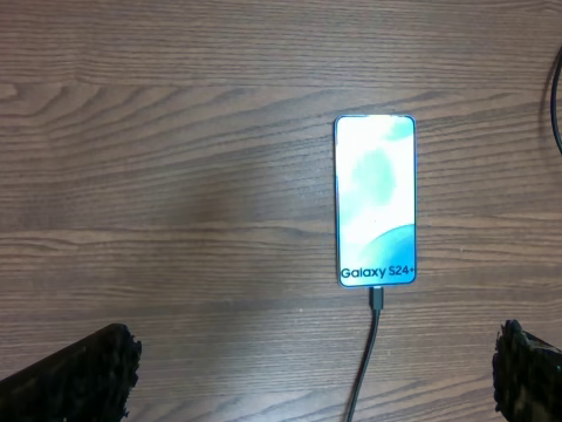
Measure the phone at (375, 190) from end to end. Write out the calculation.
Actual size ~ 15.6 cm
Endpoints: (375, 115), (375, 285)
Apparent size = 285 - 115 = 170 px
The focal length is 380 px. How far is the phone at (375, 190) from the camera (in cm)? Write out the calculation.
Distance from the camera = focal length * actual size / apparent size = 380 * 15.6 / 170 = 34.9 cm
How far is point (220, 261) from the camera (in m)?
0.34
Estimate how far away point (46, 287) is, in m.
0.33
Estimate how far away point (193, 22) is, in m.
0.33
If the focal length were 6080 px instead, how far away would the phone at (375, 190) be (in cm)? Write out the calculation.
Distance from the camera = focal length * actual size / apparent size = 6080 * 15.6 / 170 = 557.9 cm
